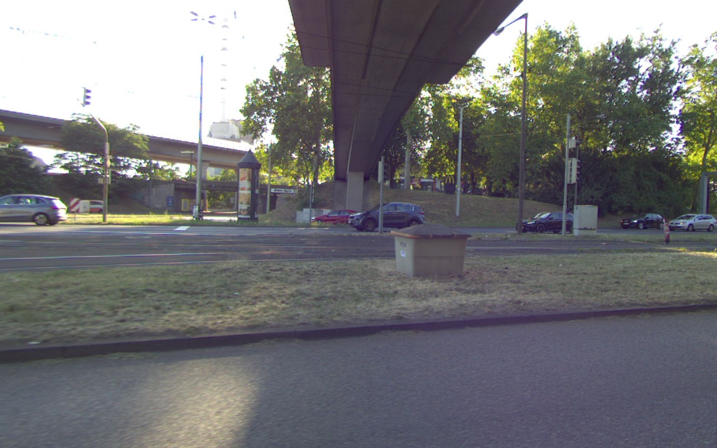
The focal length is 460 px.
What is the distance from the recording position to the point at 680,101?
5363cm

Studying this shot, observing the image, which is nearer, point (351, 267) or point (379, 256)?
point (351, 267)

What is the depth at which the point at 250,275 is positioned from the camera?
24.5 feet

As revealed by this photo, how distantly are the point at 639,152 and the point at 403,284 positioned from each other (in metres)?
57.0

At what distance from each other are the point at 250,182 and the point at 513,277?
1107 inches

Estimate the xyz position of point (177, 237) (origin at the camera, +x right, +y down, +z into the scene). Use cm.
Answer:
(-511, 36, 1333)

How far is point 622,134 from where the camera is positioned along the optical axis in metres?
48.6

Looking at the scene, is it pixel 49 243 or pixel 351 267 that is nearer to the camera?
pixel 351 267

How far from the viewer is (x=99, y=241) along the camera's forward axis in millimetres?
11647

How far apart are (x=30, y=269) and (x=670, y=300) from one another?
9.66 meters

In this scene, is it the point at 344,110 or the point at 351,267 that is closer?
the point at 351,267

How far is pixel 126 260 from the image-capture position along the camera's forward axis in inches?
333

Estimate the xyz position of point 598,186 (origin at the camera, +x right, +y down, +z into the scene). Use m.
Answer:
(24.72, -3.67, 46.85)

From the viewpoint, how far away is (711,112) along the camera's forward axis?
164ft

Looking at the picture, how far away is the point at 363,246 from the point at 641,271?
650cm

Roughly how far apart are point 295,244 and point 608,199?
158 ft

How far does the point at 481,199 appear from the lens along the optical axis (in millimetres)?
46284

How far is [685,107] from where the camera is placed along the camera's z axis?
53286mm

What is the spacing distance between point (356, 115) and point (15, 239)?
56.5ft

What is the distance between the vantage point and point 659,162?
177 ft

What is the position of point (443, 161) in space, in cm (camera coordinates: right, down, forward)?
(1179, -831, 6352)

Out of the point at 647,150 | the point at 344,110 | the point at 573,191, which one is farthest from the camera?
the point at 647,150

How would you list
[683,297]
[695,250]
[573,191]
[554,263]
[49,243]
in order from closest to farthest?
[683,297], [554,263], [49,243], [695,250], [573,191]
